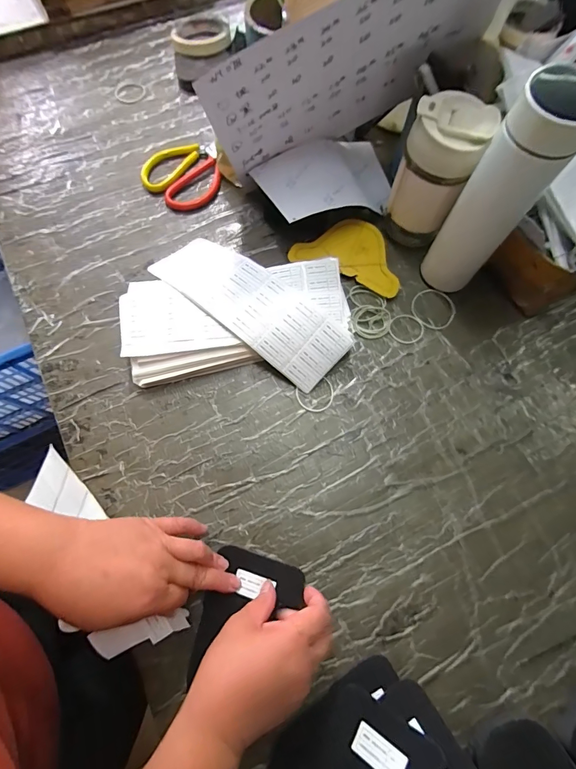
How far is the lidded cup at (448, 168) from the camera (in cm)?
43.9
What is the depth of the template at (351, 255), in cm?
48.6
